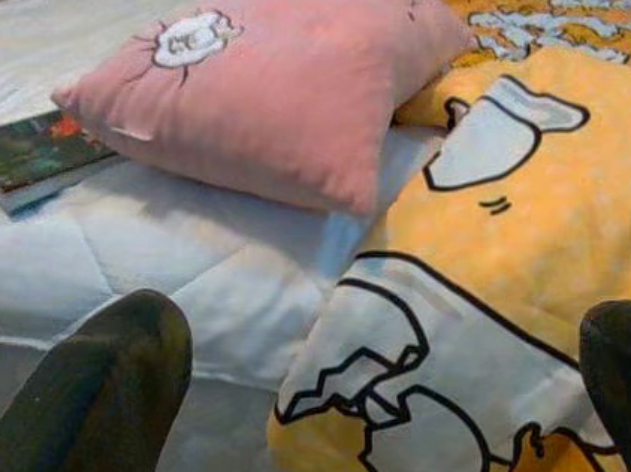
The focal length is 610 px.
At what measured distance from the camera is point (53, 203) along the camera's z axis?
530mm

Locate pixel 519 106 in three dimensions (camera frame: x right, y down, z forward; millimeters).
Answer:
(182, -115, 539)

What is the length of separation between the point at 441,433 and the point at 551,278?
135mm

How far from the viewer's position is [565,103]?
525 millimetres

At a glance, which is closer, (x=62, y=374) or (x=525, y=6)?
(x=62, y=374)

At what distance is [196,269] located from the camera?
48.0 cm

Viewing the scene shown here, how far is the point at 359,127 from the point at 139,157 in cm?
18.5

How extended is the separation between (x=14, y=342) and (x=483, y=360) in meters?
0.37

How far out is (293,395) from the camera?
44.6 centimetres

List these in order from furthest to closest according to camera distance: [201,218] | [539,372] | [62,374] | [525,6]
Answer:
[525,6] → [201,218] → [539,372] → [62,374]

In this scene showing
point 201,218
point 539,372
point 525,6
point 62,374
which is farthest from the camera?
point 525,6

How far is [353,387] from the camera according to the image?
0.43 meters

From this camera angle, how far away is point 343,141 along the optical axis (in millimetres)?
438

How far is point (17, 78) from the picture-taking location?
0.80 metres

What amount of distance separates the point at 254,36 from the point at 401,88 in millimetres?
132

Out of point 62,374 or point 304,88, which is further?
point 304,88

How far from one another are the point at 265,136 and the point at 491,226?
178mm

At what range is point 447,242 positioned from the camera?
44.7 centimetres

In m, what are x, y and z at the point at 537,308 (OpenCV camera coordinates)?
(0.154, 0.050, 0.414)

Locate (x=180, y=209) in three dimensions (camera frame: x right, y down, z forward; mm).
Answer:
(-112, -21, 514)

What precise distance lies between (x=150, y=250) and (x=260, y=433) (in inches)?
6.87

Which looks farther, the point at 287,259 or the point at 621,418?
the point at 287,259

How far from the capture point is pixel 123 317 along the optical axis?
89 millimetres
